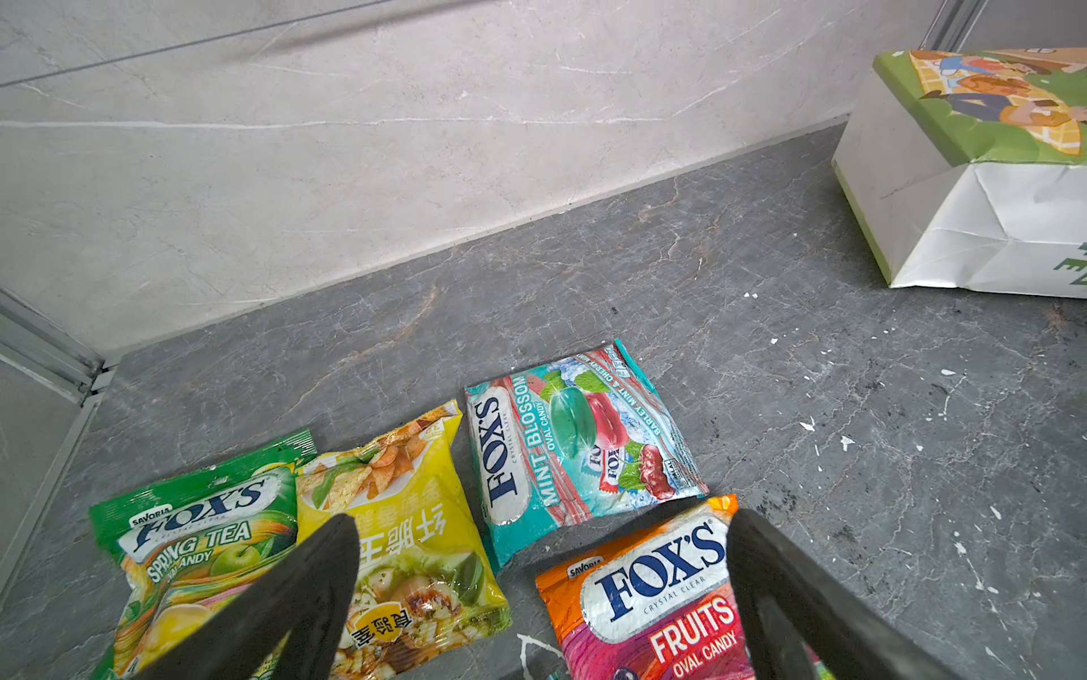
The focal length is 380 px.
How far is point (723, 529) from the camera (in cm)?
22.6
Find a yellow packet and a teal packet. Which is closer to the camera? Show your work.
Yellow packet: pixel (428, 603), depth ≈ 20.7 cm
Teal packet: pixel (579, 445), depth ≈ 25.9 cm
Compare the depths: 20.7 < 25.9
Closer to the camera: yellow packet
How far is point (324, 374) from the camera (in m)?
0.367
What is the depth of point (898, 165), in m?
0.339
